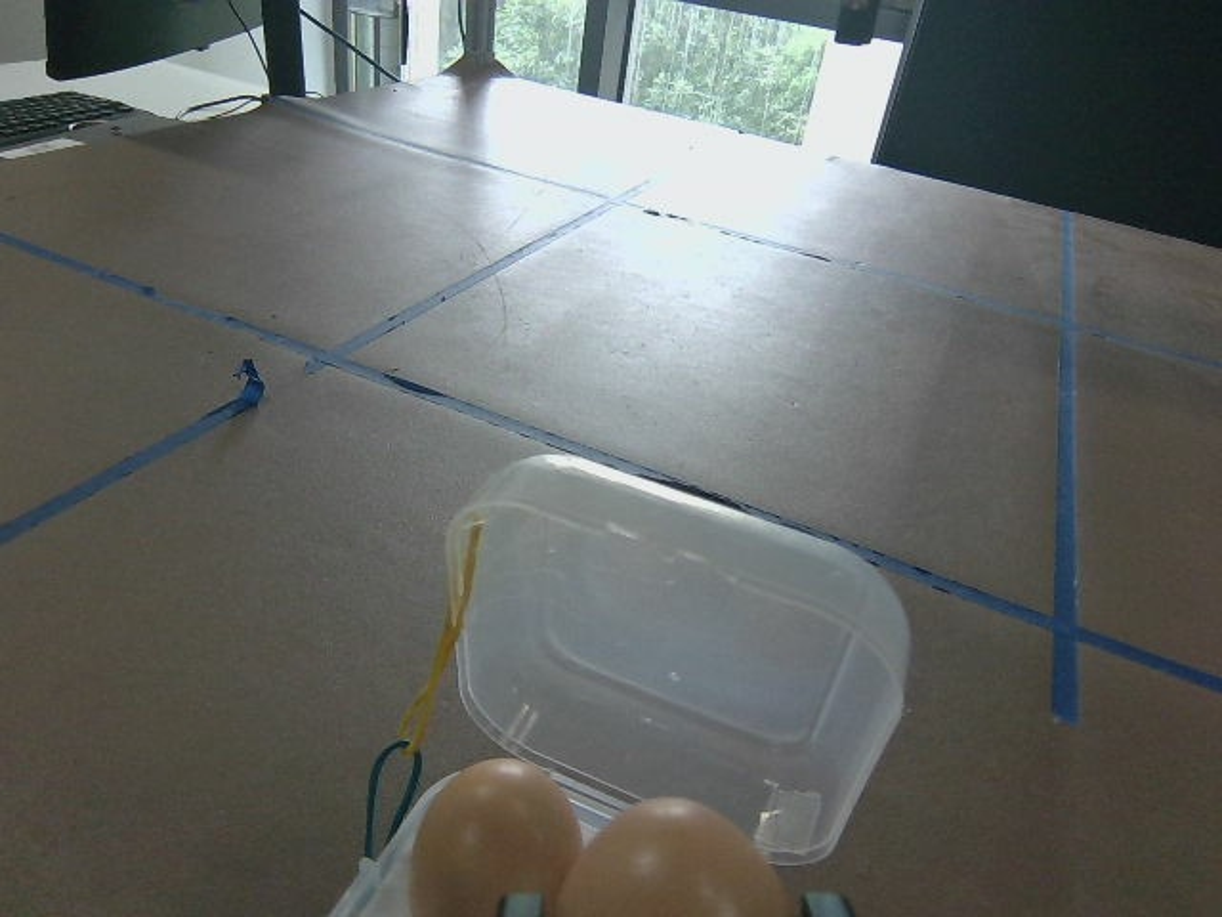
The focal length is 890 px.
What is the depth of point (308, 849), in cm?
25.9
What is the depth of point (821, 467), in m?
0.48
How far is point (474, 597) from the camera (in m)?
0.22
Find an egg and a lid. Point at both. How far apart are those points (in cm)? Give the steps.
Egg: pixel (499, 835), depth ~ 20.2 cm
Lid: pixel (663, 640), depth ~ 21.9 cm
Gap in the image plane ~ 5.6 cm
Depth gap = 21.9 - 20.2 = 1.7 cm
Total distance = sqrt(gap in the image plane**2 + depth gap**2) = sqrt(5.6**2 + 1.7**2) = 5.9 cm
